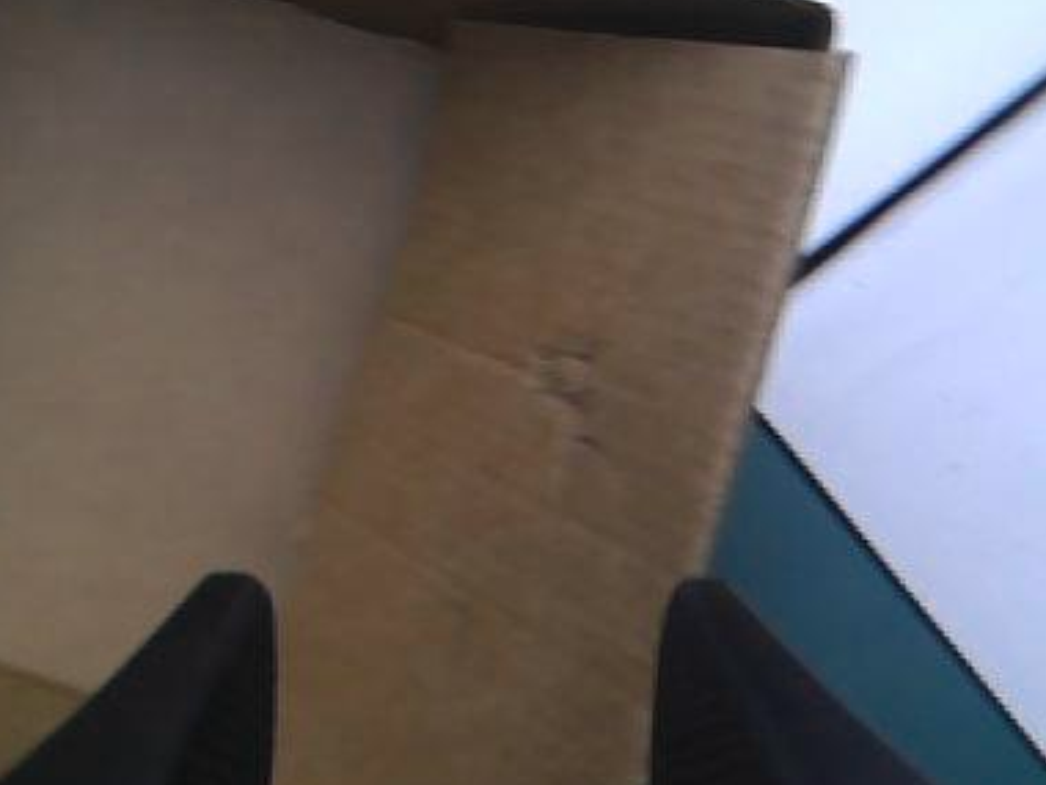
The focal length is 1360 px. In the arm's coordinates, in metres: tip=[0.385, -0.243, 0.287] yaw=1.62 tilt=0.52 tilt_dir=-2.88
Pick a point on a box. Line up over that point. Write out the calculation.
Box: pixel (345, 263)
Where the gripper would land: (552, 572)
Offset right in the image ≈ -0.053 m
Offset up in the image ≈ 0.078 m
Image right, in the arm's axes = (cos(yaw), sin(yaw)) = (cos(1.62), sin(1.62)) = (-0.049, 0.999)
Image up, in the arm's axes = (-sin(yaw), cos(yaw)) = (-0.999, -0.049)
Move = offset right × image right + offset up × image up = -0.053 × (-0.049, 0.999) + 0.078 × (-0.999, -0.049) = (-0.075, -0.057) m
Goal = tip + move = (0.385, -0.243) + (-0.075, -0.057) = (0.310, -0.300) m
Distance to move = √((-0.075)² + (-0.057)²) = 0.094 m
Lined up to begin with (within 0.02 m)? 0.094 ≥ 0.02, so no
